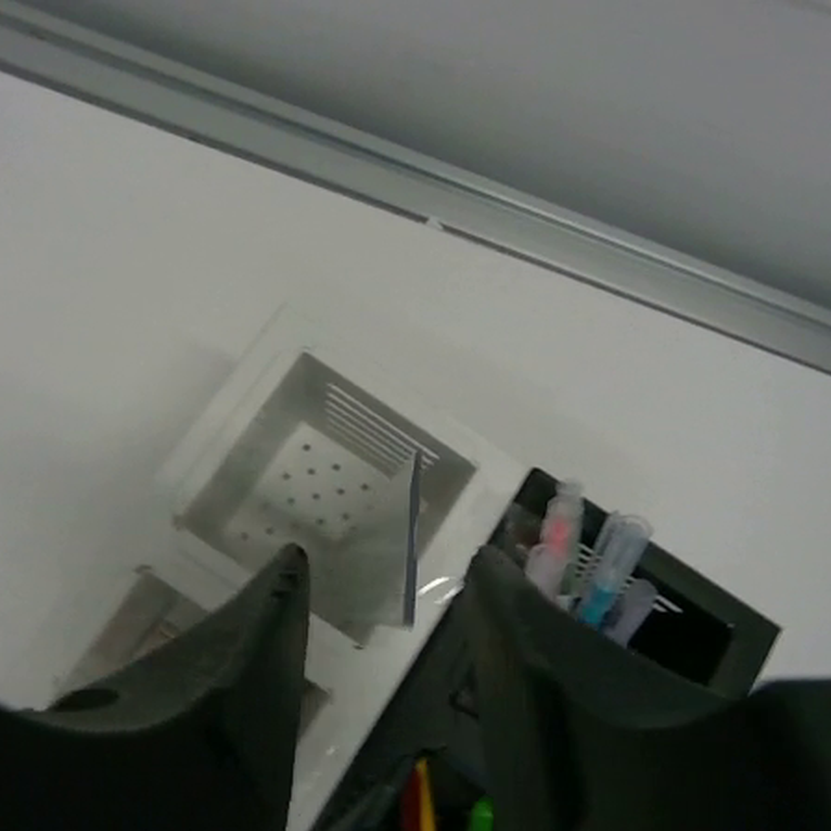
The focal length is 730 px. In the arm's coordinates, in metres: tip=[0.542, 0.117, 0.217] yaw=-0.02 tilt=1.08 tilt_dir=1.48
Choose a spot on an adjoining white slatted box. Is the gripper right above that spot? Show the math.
Adjoining white slatted box: at (297, 453)
Spot straight below the gripper: (341, 603)
Error right in the image: about -0.022 m
Error up in the image: about 0.071 m
Image right, in the arm's axes = (cos(yaw), sin(yaw)) = (cos(-0.02), sin(-0.02)) = (1.000, -0.020)
Image up, in the arm's axes = (-sin(yaw), cos(yaw)) = (0.020, 1.000)
Move = error right * image right + error up * image up = -0.022 * (1.000, -0.020) + 0.071 * (0.020, 1.000) = (-0.021, 0.071) m
Target = tip + move = (0.542, 0.117) + (-0.021, 0.071) = (0.521, 0.188) m
Distance to move = sqrt((-0.021)^2 + 0.071^2) = 0.074 m
Lined up (within 0.02 m)? 0.074 >= 0.02, so no
